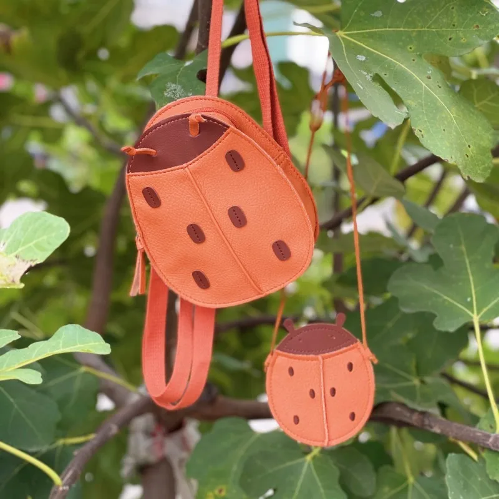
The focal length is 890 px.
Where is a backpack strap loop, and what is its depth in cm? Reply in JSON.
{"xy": [184, 353], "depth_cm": 103.4}
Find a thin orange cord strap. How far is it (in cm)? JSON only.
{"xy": [353, 214], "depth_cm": 105.0}
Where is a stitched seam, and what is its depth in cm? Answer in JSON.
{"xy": [221, 232], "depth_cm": 92.3}
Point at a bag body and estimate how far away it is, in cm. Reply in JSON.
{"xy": [219, 205], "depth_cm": 91.2}
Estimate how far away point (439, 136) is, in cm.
93.0
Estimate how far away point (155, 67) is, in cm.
103.1
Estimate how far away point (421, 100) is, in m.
0.949
